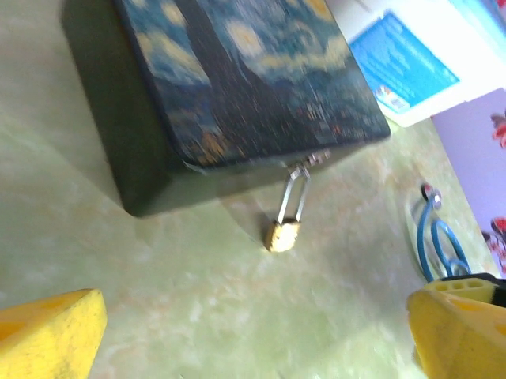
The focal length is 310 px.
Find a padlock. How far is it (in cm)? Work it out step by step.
Location: (283, 230)
Opposite edges: (276, 251), (307, 169)
Size in pixels = √((307 − 276)² + (251 − 169)²) = 88 px
True size ≈ 7.5 cm
Distance from the camera = focal length × true size ÷ size in pixels = 310 × 7.5 ÷ 88 = 26.4 cm
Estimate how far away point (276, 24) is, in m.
0.247
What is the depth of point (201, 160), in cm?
15.4
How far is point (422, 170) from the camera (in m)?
0.543
